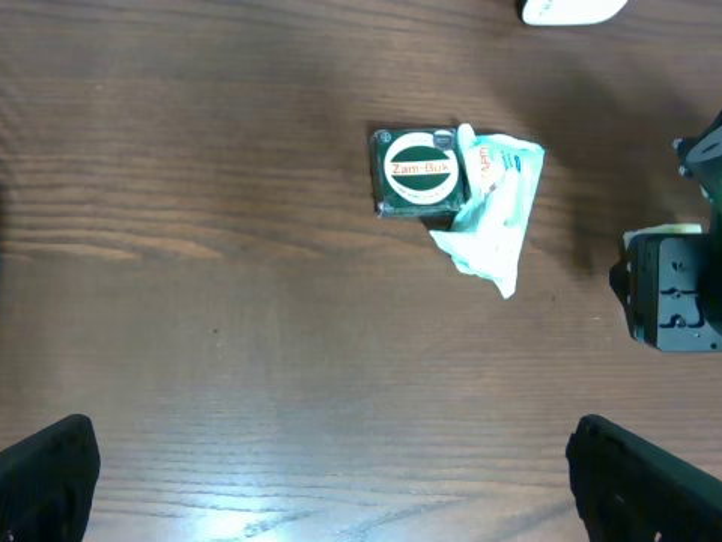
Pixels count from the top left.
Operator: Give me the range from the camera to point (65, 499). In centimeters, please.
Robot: 8.2 centimeters.
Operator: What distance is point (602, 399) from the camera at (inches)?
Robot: 15.2 inches.
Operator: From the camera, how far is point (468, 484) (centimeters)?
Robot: 36.0 centimeters.
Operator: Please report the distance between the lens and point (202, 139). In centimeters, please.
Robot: 36.9 centimeters.
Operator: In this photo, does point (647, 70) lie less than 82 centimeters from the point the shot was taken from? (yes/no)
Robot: Yes.
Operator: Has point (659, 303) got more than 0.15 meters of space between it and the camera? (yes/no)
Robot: Yes.
